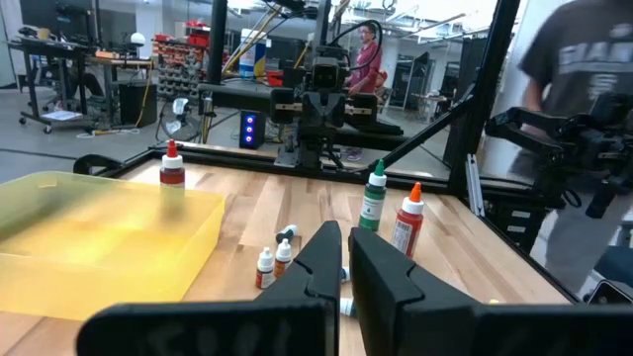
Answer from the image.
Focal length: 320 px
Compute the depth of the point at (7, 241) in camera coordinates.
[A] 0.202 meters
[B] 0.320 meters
B
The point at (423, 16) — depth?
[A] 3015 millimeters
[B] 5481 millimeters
A
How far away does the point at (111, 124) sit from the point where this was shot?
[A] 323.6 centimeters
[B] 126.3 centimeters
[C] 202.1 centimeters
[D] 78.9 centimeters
A
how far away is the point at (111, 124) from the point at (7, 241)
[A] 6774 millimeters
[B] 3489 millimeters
B
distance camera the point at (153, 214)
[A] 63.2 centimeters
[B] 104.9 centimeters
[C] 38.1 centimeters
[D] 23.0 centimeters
C
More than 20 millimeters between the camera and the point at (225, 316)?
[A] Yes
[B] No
A
